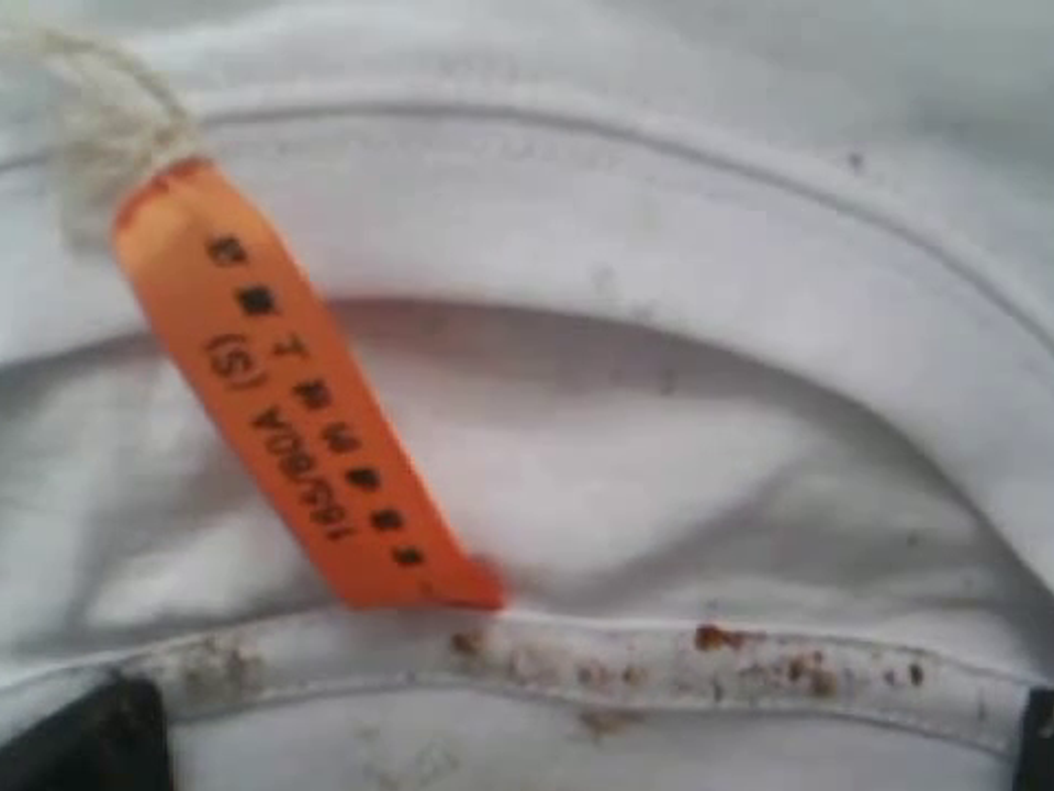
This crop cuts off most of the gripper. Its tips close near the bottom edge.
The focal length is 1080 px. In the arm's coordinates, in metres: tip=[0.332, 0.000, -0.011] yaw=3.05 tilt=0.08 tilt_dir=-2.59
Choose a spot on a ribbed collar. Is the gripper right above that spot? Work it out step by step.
Ribbed collar: pixel (613, 737)
Going straight down, the gripper lands at: (598, 749)
Error right in the picture ~ 0.002 m
Error up in the picture ~ 0.001 m
Picture right, in the arm's axes = (cos(yaw), sin(yaw)) = (cos(3.05), sin(3.05)) = (-0.996, 0.091)
Picture up, in the arm's axes = (-sin(yaw), cos(yaw)) = (-0.091, -0.996)
Move = error right * picture right + error up * picture up = 0.002 * (-0.996, 0.091) + 0.001 * (-0.091, -0.996) = (-0.002, -0.001) m
Goal = tip + move = (0.332, 0.000) + (-0.002, -0.001) = (0.330, -0.001) m
Distance to move = sqrt((-0.002)**2 + (-0.001)**2) = 0.002 m
Lined up (within 0.02 m)? 0.002 < 0.02, so yes
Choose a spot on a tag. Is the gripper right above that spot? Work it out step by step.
Tag: pixel (295, 396)
Going straight down, the gripper lands at: (598, 749)
Error right in the picture ~ -0.029 m
Error up in the picture ~ 0.044 m
Picture right, in the arm's axes = (cos(yaw), sin(yaw)) = (cos(3.05), sin(3.05)) = (-0.996, 0.091)
Picture up, in the arm's axes = (-sin(yaw), cos(yaw)) = (-0.091, -0.996)
Move = error right * picture right + error up * picture up = -0.029 * (-0.996, 0.091) + 0.044 * (-0.091, -0.996) = (0.025, -0.046) m
Goal = tip + move = (0.332, 0.000) + (0.025, -0.046) = (0.357, -0.046) m
Distance to move = sqrt(0.025**2 + (-0.046)**2) = 0.052 m
Lined up (within 0.02 m)? 0.052 >= 0.02, so no
